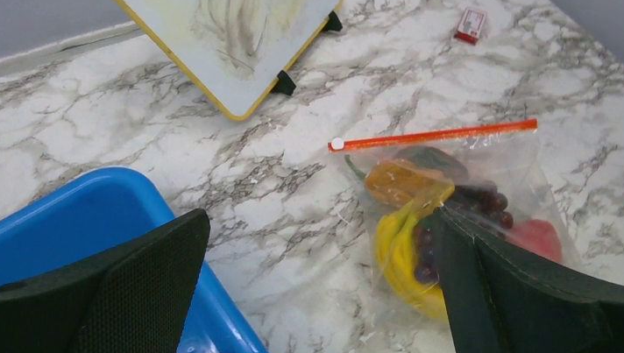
Please tell me the depth of the spot at pixel (478, 114) as seen from the camera. (Unit: mm) Return JSON. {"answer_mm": 540}
Which one's nearer, the spot at pixel (78, 229) or the spot at pixel (450, 40)? Return JSON. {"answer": "spot at pixel (78, 229)"}
distance from camera to the spot at pixel (456, 228)? (Unit: mm) Return JSON. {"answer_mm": 117}
How far does the camera sit from the spot at pixel (211, 135)? (Unit: mm) Return JSON. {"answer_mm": 507}
